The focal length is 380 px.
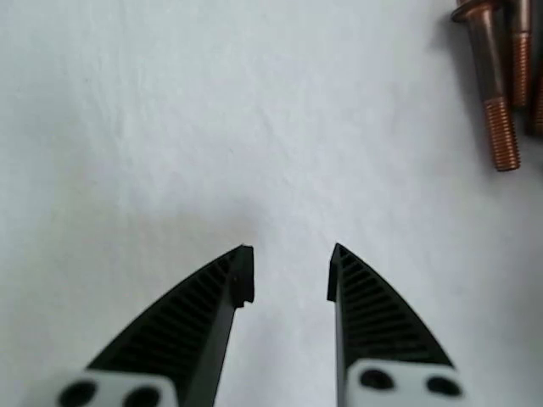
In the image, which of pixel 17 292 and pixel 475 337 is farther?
pixel 17 292

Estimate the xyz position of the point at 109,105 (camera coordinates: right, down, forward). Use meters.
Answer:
(-0.082, -0.049, 0.194)

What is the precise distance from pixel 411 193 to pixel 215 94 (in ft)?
0.334

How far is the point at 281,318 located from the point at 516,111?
0.135 meters

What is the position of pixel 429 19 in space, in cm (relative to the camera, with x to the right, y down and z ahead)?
(6.9, -8.0, 16.8)

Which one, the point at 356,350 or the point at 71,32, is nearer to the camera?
the point at 356,350

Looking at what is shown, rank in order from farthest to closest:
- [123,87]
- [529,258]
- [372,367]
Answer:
[123,87] → [529,258] → [372,367]

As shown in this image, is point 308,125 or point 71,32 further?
point 71,32

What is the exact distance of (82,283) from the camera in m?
0.194

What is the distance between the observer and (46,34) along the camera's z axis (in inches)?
7.94

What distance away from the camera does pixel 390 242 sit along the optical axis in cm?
16.8

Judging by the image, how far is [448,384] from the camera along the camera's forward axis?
76 millimetres

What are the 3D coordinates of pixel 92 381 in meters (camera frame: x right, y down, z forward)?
(-0.034, 0.034, 0.073)

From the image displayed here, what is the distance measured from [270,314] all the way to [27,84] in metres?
0.174

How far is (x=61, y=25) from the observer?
0.200 meters

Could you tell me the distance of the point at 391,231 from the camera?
6.63 inches

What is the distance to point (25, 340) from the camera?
0.652 feet

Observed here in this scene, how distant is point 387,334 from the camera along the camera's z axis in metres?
0.092

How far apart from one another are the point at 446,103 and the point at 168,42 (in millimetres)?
134

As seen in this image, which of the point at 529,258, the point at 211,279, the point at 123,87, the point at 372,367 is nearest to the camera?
the point at 372,367

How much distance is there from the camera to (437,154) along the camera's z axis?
0.166 meters

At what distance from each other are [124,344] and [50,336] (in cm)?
14.1

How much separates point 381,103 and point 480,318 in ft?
0.331
